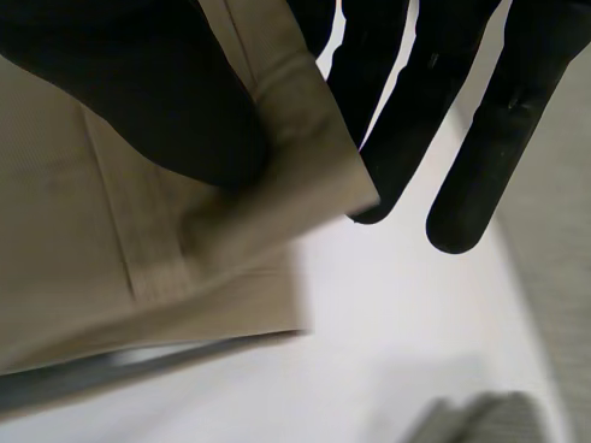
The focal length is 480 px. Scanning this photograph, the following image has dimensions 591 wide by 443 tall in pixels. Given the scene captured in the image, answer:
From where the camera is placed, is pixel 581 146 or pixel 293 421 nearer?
pixel 293 421

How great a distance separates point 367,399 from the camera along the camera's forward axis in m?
0.351

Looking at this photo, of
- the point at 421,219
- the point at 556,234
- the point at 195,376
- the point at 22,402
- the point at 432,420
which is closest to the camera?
the point at 22,402

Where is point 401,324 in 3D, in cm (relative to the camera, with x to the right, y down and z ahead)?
(9.3, 9.1, 41.2)

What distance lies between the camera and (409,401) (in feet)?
1.268

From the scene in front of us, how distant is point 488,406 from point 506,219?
287 mm

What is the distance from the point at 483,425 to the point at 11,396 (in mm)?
349

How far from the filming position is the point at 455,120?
26.02 inches

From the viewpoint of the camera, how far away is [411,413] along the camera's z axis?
1.255 ft

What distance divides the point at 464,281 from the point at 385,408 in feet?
0.720

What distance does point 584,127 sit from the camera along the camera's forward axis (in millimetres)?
566

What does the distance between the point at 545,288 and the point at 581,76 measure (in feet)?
0.891

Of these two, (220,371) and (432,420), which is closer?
(220,371)

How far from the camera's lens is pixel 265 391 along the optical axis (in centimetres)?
28.8

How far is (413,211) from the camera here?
0.489 metres

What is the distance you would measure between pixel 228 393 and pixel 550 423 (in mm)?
522

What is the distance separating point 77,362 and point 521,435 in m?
0.371

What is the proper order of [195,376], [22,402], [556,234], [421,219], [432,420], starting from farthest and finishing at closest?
1. [556,234]
2. [421,219]
3. [432,420]
4. [195,376]
5. [22,402]

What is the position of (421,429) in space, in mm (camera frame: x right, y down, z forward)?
(103, 170, 376)

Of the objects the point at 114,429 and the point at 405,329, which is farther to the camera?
the point at 405,329

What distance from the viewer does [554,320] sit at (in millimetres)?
621

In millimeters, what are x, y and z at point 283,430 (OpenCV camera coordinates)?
(-7, 129, 289)

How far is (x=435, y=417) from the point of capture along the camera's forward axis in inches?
15.49
